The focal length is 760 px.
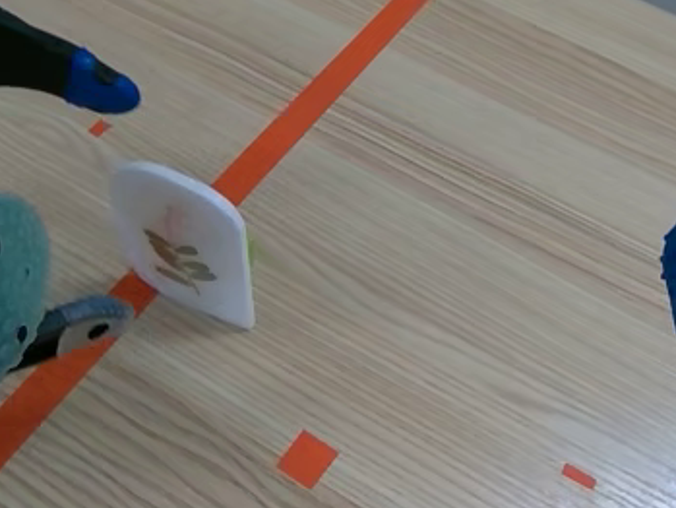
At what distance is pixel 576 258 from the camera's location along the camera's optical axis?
15.64 inches

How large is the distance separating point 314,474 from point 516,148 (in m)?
0.22

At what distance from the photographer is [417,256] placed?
15.52 inches

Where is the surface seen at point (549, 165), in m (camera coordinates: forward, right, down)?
(0.429, 0.122, -0.051)

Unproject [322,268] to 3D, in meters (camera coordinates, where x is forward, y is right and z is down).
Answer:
(0.389, -0.007, 0.007)

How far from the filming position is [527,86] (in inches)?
18.06

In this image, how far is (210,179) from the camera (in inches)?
16.31

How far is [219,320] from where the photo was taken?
37.1 centimetres

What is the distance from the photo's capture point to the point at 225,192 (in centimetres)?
40.9

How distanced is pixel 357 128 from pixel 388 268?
93mm

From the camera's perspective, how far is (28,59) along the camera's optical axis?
0.31 metres

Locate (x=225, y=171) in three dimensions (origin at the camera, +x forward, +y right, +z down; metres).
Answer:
(0.416, -0.060, -0.045)

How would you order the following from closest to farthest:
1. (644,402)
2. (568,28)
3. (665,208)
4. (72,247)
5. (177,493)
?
(177,493), (644,402), (72,247), (665,208), (568,28)

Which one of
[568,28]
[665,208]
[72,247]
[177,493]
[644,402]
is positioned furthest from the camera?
[568,28]

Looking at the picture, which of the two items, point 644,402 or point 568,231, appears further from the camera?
point 568,231

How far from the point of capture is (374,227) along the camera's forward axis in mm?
403

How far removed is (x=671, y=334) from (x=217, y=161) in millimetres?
257

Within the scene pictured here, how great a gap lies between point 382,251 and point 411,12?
0.18m

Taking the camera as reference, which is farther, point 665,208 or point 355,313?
point 665,208

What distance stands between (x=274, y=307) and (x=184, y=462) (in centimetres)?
8.1

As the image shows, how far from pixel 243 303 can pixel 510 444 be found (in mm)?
137

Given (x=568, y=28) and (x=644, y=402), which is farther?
(x=568, y=28)

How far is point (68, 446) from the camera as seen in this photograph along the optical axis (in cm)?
34.0
